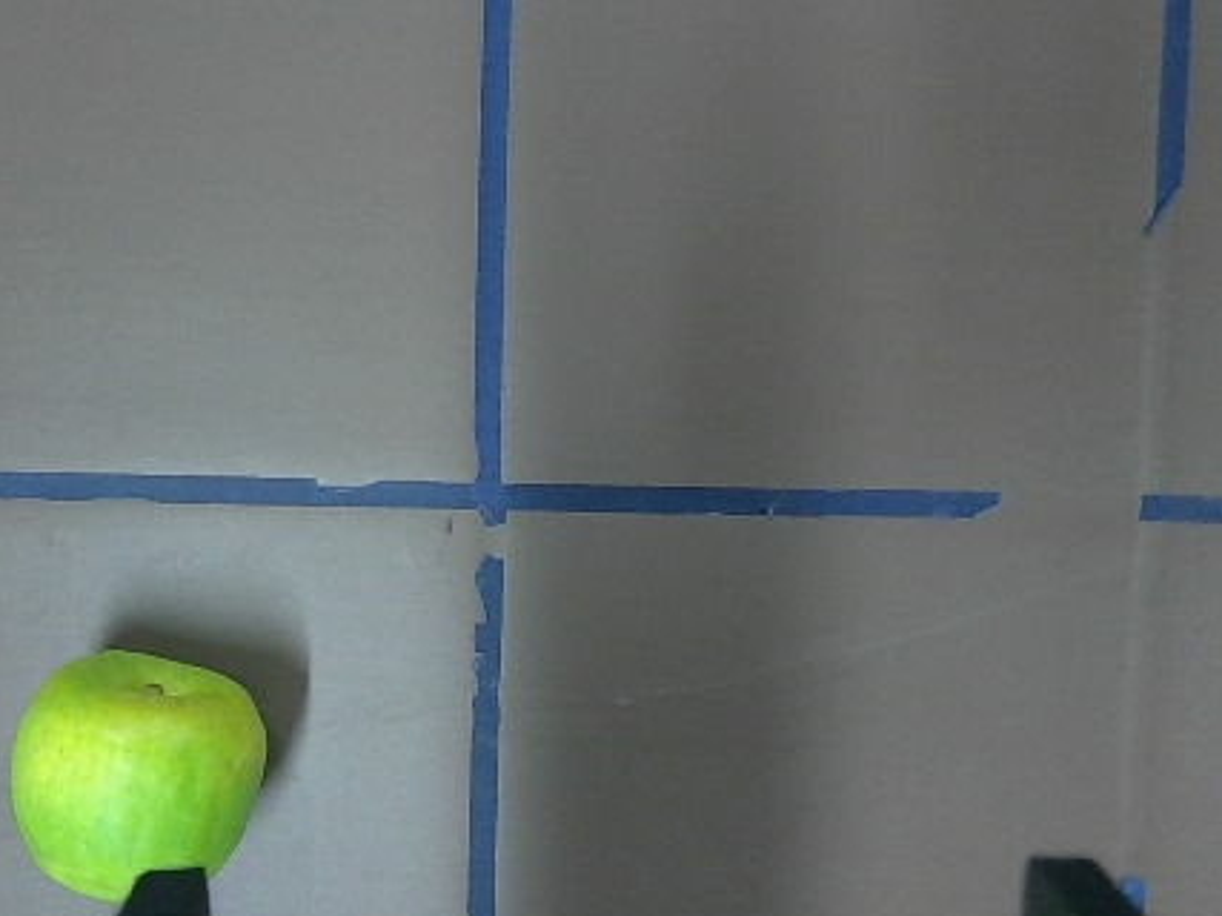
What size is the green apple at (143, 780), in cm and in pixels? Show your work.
Actual span ≈ 7.9 cm
Opposite edges: (12, 748), (251, 808)
Span in pixels = sqrt((251 - 12)^2 + (808 - 748)^2) = 246 px
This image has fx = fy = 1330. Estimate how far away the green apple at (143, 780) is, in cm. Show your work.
Distance from the camera = focal length * actual span / span in pixels = 1330 * 7.9 / 246 = 42.7 cm
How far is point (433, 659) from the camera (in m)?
0.485
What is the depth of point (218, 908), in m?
0.489
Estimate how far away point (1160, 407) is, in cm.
48.1
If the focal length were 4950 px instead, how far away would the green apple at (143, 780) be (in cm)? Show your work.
Distance from the camera = focal length * actual span / span in pixels = 4950 * 7.9 / 246 = 159.0 cm
